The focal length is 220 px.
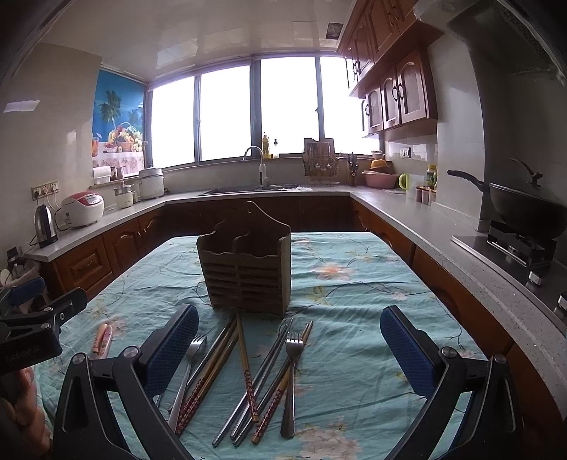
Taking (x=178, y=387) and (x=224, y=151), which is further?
(x=224, y=151)

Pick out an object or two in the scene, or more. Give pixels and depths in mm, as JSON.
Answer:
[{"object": "metal fork", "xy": [291, 375], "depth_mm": 239}, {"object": "cloth", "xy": [354, 318], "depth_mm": 340}, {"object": "wooden holder", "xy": [246, 272], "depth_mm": 337}]

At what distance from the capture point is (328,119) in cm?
192.4

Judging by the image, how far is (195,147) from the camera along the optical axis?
2.036 meters

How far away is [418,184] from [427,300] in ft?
3.451

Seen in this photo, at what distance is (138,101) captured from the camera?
5.335ft

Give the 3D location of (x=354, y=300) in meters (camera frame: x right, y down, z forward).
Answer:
(0.124, 0.109, 0.386)

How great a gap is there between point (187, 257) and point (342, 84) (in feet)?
7.278

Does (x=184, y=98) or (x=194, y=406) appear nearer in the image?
(x=194, y=406)

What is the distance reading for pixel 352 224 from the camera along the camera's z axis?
140.0cm

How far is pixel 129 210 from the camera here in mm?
1292

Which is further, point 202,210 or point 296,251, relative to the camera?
point 202,210

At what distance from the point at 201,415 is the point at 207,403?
1.8cm

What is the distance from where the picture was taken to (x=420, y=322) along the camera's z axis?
0.999ft

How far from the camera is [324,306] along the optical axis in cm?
37.4

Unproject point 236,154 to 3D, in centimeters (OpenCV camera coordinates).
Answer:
(-53.1, -91.3, 208.1)

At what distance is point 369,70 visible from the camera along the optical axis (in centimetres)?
105.2

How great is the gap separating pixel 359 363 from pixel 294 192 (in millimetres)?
1314
